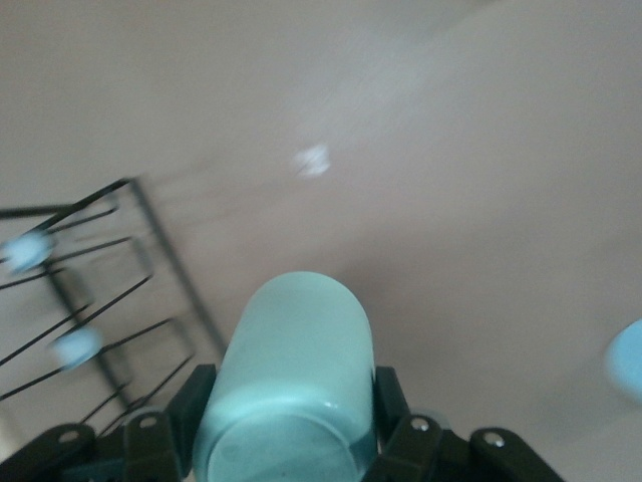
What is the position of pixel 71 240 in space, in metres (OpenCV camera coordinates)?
(-0.260, -0.002, 0.397)

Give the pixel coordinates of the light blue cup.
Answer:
[628,362]

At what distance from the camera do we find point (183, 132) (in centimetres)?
36.7

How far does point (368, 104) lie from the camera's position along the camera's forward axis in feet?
1.132

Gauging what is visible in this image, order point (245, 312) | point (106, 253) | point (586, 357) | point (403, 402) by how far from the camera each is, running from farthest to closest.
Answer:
point (106, 253)
point (586, 357)
point (245, 312)
point (403, 402)

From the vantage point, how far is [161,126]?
36.8 cm

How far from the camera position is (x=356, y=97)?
34.5cm

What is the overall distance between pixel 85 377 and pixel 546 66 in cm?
54.8

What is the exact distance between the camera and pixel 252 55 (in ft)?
1.143

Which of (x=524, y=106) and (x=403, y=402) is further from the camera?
(x=524, y=106)

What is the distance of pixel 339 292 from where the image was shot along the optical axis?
0.613 feet

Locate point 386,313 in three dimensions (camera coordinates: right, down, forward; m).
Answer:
(0.061, 0.069, 0.374)

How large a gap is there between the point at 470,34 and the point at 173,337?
0.402 meters

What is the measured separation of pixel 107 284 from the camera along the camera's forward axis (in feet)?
1.316

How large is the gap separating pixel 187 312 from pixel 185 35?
0.265 metres

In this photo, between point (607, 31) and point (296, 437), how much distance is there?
388 millimetres

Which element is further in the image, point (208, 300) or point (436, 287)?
point (208, 300)

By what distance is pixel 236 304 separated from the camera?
389 mm
